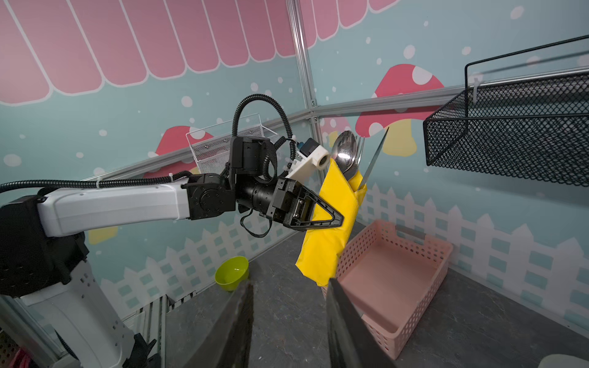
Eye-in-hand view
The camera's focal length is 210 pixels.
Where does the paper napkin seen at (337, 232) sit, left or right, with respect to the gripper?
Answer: right
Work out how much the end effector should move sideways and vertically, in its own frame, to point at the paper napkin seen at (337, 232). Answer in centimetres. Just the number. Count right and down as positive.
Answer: [7.2, 11.5]
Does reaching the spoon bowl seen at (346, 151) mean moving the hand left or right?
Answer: right
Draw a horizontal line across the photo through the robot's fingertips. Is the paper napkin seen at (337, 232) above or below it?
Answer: above
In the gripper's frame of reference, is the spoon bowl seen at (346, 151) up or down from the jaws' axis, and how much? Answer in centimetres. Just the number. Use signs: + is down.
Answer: 2.7
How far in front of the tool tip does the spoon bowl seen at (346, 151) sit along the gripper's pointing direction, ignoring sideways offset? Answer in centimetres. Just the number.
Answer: 24.8
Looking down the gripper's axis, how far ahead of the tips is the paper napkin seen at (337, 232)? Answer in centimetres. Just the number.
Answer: 17.0
